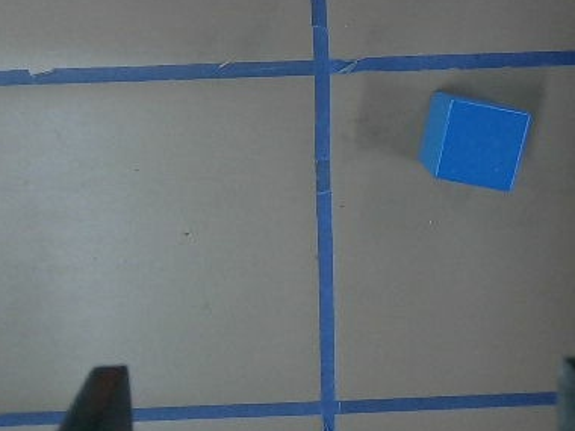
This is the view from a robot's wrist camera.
Question: How far forward must the end effector still travel before its fingertips come level with the blue block located at (474,139)? (in inches)
Answer: 10.3 inches along the approach axis.

Question: Please state the horizontal and vertical adjustment that aligns the gripper's axis with the blue block located at (474,139). (in inches)
Answer: 3.9 inches to the right and 0.8 inches up should do it.

